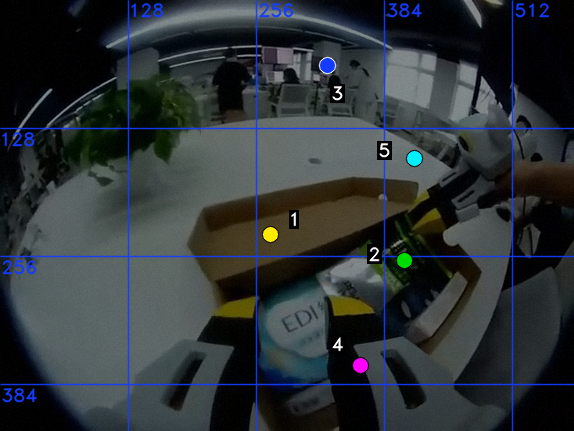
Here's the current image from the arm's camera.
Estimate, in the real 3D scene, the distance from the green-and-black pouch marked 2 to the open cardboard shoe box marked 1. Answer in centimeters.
About 17.4 centimetres.

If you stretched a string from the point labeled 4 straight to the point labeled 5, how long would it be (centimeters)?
About 83.4 centimetres.

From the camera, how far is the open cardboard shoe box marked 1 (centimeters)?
About 23.7 centimetres.

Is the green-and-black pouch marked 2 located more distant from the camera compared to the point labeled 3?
No.

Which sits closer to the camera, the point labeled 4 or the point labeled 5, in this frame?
The point labeled 4.

